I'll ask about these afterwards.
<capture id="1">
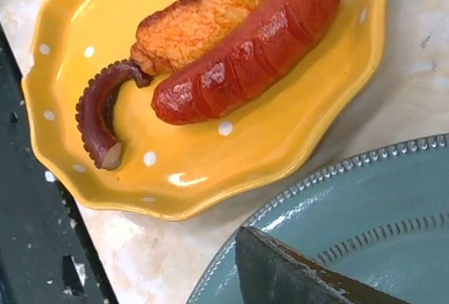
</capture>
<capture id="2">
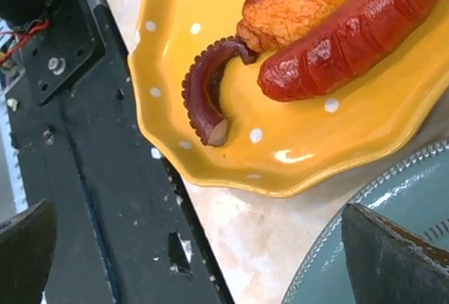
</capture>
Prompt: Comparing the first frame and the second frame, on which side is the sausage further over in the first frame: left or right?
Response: Left

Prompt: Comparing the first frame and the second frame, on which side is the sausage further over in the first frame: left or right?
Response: Left

